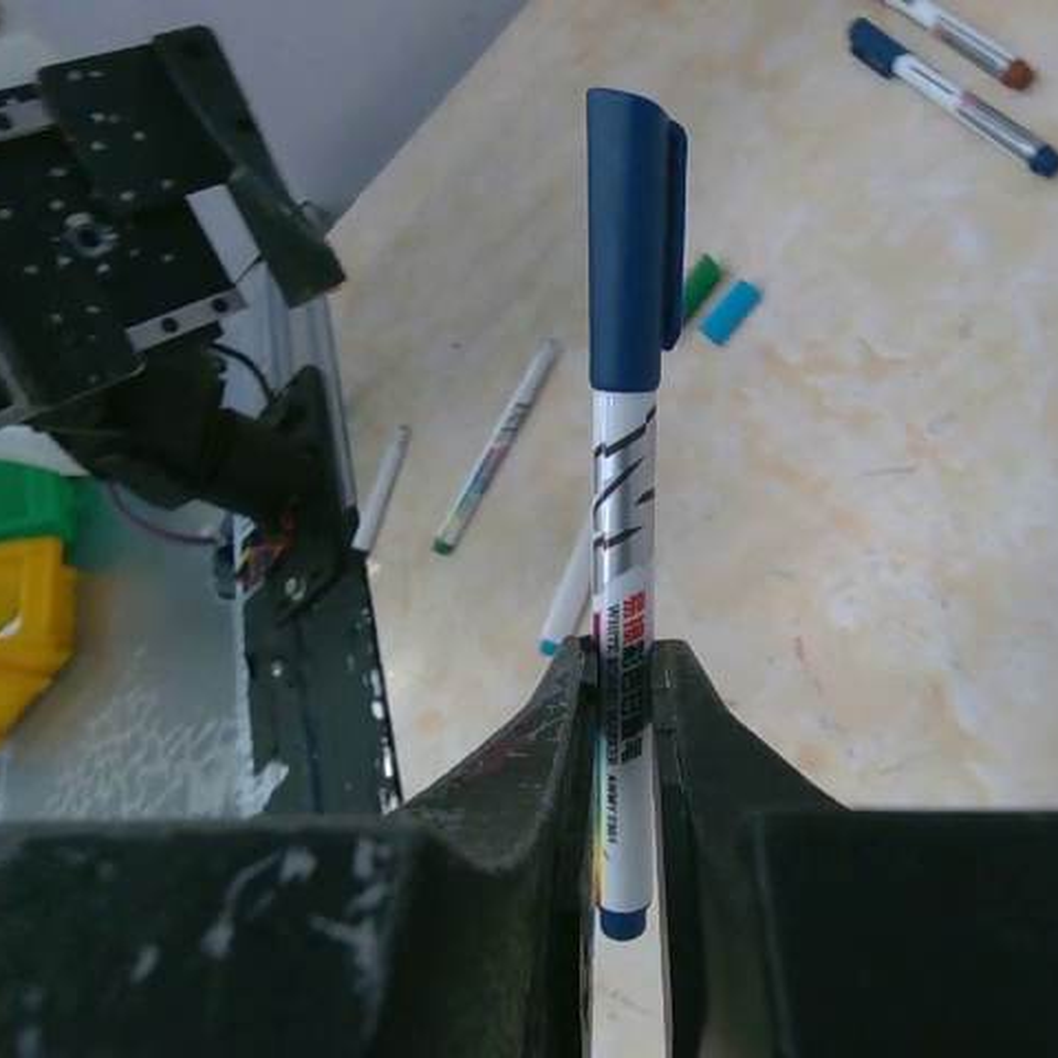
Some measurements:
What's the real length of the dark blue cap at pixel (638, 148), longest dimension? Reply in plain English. It measures roughly 0.040 meters.
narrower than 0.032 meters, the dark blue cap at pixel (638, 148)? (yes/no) yes
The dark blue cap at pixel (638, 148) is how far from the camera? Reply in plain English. That's 0.118 meters.
